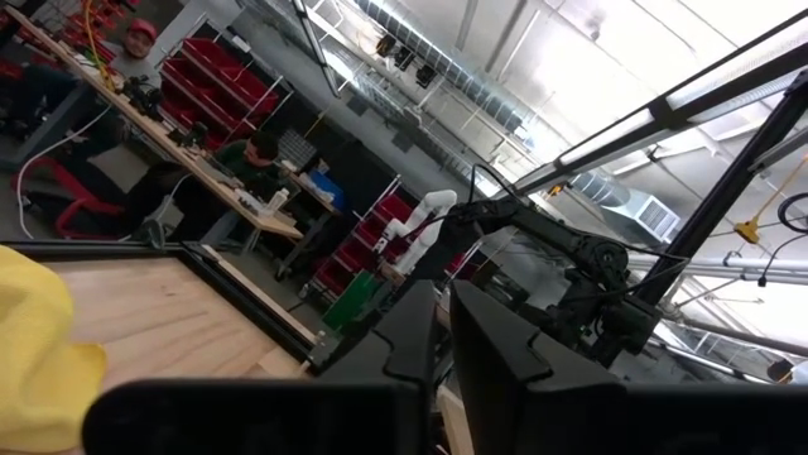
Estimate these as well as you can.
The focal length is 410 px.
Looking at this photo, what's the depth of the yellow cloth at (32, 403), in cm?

Around 27.6 centimetres.

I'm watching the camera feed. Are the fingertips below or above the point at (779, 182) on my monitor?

The fingertips appear below the point at (779, 182) in the camera image.

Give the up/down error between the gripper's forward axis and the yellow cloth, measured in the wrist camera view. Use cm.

About 14.9 centimetres down.

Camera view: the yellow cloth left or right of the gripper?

Should be left.

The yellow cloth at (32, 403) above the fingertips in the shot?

No.

